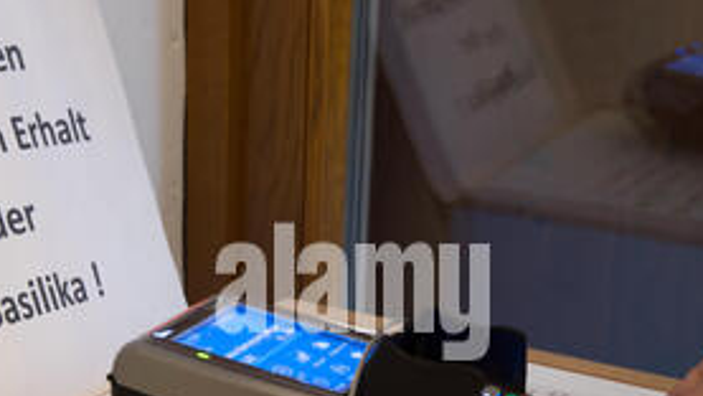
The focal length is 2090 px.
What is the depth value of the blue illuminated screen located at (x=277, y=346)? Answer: 81.0 centimetres
